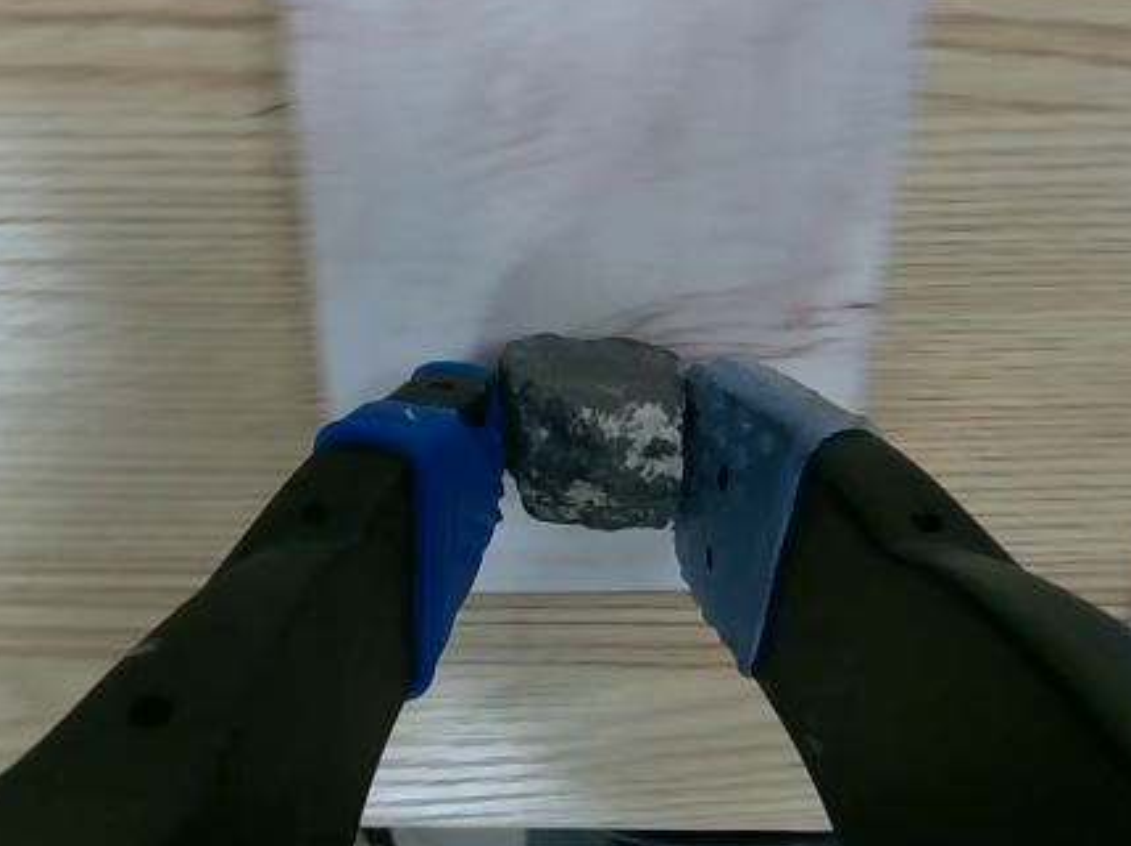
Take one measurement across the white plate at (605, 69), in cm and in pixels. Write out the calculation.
Actual span ~ 6.2 cm
Opposite edges: (296, 81), (910, 81)
Span in the image = 910 - 296 = 614 px
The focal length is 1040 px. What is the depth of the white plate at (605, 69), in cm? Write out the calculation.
Distance = focal length * actual span / span in the image = 1040 * 6.2 / 614 = 10.5 cm
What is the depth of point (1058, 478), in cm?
13.7
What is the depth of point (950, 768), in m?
0.09
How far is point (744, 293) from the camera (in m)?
0.11
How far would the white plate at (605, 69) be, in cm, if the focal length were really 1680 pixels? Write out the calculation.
Distance = focal length * actual span / span in the image = 1680 * 6.2 / 614 = 17.0 cm
